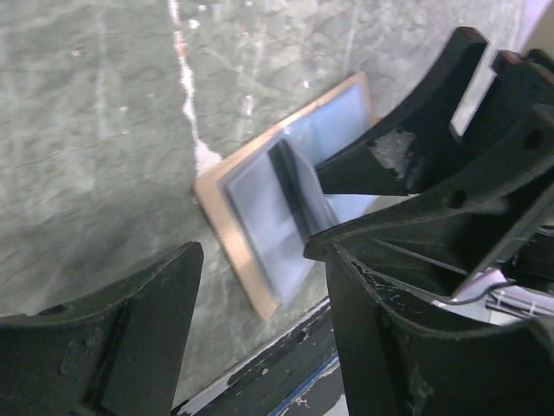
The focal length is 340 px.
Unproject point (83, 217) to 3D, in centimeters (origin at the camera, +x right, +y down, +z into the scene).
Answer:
(-7.9, 0.3, 13.8)

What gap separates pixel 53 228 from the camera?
13.1 cm

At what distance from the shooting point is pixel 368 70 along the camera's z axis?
25.6 centimetres

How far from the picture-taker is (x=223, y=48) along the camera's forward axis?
16.7cm

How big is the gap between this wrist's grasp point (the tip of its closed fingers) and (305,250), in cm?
3.5

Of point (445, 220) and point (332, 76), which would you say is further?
point (332, 76)

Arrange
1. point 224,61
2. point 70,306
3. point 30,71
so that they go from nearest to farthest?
point 70,306 < point 30,71 < point 224,61

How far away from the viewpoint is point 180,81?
0.155 metres

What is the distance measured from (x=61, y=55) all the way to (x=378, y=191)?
18.2cm

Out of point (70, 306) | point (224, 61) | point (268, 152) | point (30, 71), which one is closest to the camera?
point (70, 306)

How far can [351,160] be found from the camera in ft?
0.673

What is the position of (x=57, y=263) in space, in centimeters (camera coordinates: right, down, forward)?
(-8.7, 2.1, 13.4)

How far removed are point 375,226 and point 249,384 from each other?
5.74 inches

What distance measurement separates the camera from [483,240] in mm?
149

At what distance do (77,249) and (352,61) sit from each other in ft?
0.686

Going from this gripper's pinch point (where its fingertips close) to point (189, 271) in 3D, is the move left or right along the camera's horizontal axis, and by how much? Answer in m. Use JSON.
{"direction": "left", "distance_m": 0.033}

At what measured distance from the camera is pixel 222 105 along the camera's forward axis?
17.3cm

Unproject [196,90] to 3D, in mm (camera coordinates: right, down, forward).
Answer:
(-38, -57, 161)

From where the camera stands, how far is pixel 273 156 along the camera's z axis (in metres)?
0.203

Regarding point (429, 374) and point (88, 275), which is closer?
point (429, 374)

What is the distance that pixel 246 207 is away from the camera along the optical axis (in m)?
0.197

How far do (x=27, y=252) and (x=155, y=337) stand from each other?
0.075 metres

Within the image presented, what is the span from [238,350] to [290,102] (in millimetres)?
159

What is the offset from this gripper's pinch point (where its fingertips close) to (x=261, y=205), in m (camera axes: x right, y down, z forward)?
(-0.010, -0.021, 0.056)

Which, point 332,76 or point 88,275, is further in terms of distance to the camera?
point 332,76

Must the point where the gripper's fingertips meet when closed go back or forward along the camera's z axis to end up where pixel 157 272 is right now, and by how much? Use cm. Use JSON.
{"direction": "back", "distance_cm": 4.7}
